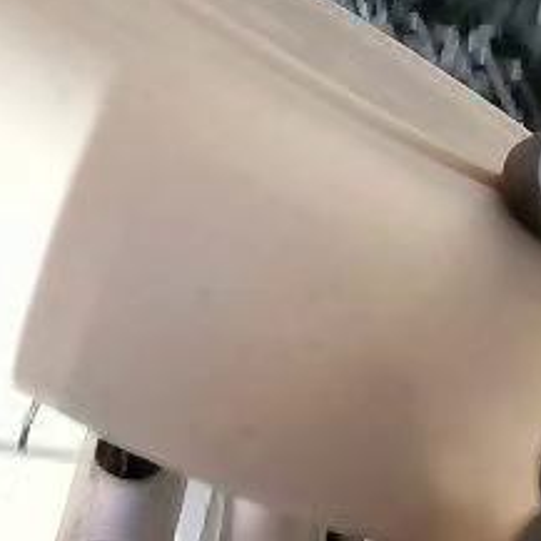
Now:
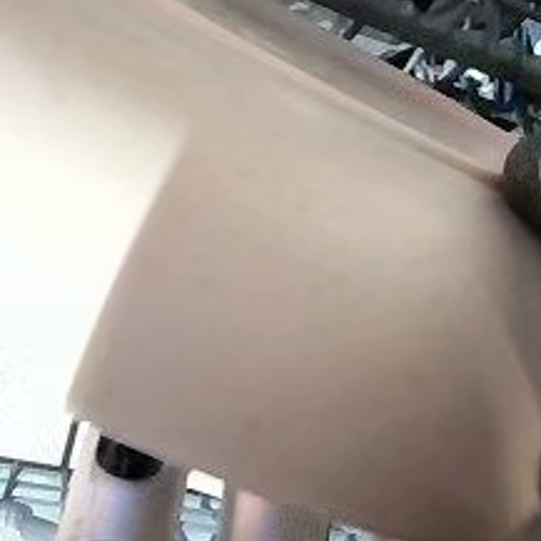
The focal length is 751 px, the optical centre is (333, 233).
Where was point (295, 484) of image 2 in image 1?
moved
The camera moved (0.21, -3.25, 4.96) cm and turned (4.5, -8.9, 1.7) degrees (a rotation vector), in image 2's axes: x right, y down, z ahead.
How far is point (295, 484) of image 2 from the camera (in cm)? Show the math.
In image 1: it moved, so can't triangulate
Depth by eye ≈ 9.5 cm
